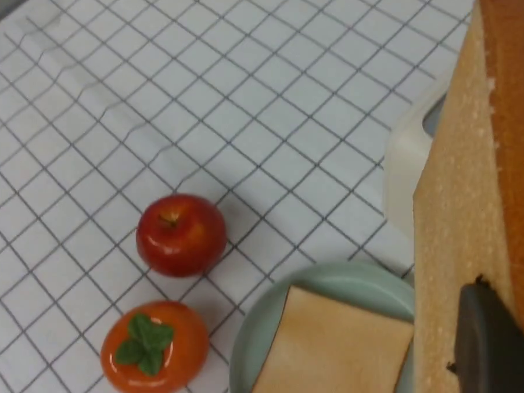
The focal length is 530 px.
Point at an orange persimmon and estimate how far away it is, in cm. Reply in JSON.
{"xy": [183, 353], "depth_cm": 44.2}
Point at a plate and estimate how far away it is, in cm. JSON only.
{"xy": [356, 283], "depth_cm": 48.3}
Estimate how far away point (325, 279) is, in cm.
49.4
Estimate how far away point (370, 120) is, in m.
0.57
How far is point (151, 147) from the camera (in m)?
0.61
